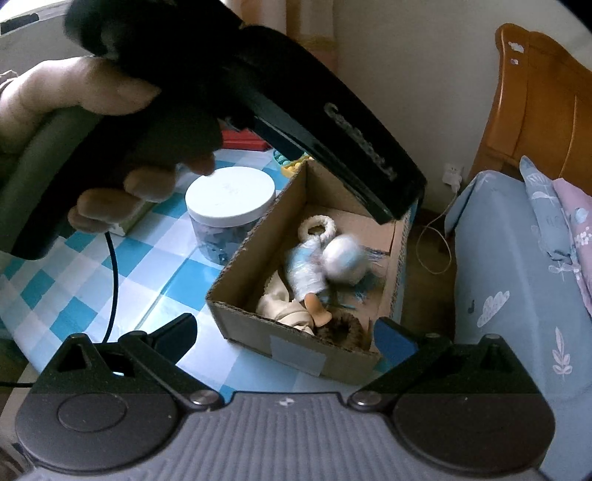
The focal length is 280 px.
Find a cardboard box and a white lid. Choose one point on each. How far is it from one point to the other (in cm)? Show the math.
Cardboard box: pixel (313, 191), depth: about 34.4 cm
White lid: pixel (235, 196), depth: about 26.7 cm
Difference in the image plane: about 8.7 cm
Depth difference = 34.4 - 26.7 = 7.7 cm
Straight-line distance = sqrt(difference in the image plane^2 + depth difference^2) = sqrt(8.7^2 + 7.7^2) = 11.6 cm
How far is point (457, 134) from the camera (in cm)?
88.2
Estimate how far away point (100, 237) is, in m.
0.32
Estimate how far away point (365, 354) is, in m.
0.16
